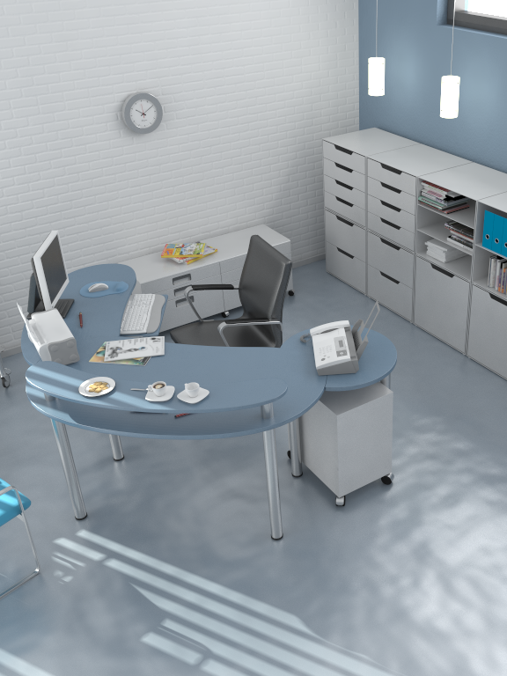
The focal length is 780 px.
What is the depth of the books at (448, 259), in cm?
555.0
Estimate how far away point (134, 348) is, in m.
4.10
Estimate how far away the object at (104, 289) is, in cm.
471.5
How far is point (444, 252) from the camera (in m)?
5.51
